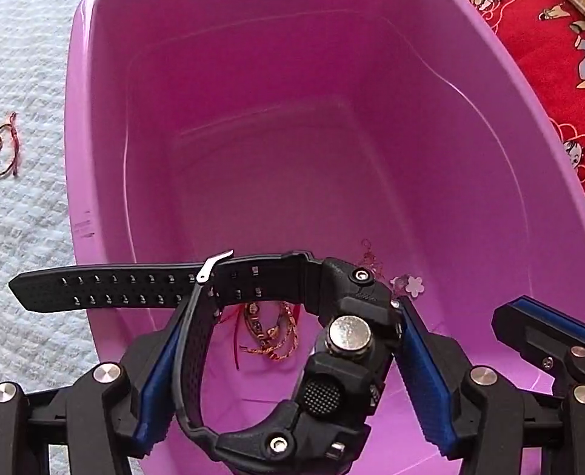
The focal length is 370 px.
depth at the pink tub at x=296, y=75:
32.4 cm
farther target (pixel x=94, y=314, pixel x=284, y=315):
pixel x=284, y=315
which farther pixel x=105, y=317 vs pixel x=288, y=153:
pixel x=288, y=153
